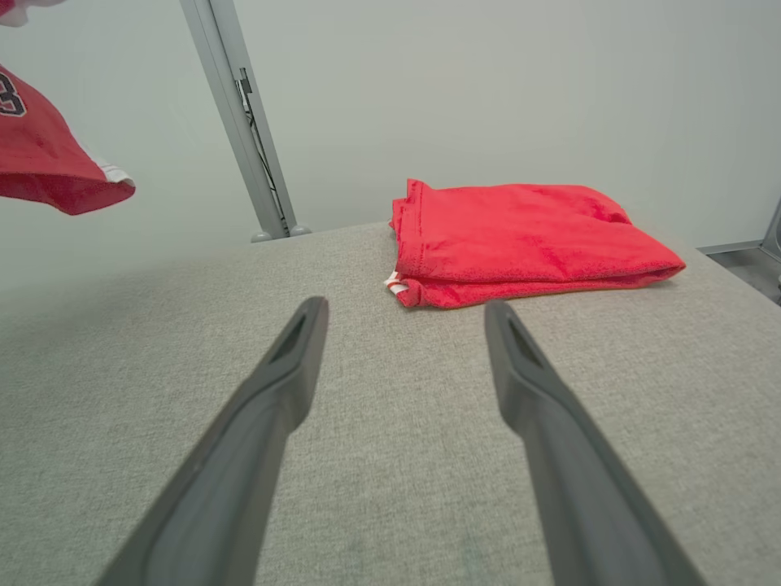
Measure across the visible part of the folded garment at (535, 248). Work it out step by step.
Real size ≈ 20.0 cm
Edges: (396, 243), (675, 253)
Apparent size = √((675 - 396)² + (253 - 243)²) = 279 px
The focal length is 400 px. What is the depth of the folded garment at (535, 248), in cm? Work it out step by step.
Depth = focal length × real size / apparent size = 400 × 20.0 / 279 = 28.7 cm
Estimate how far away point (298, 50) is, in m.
0.548
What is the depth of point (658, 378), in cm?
21.9
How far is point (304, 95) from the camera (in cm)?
58.3
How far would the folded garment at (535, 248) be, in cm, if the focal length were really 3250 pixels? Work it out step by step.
Depth = focal length × real size / apparent size = 3250 × 20.0 / 279 = 233.0 cm
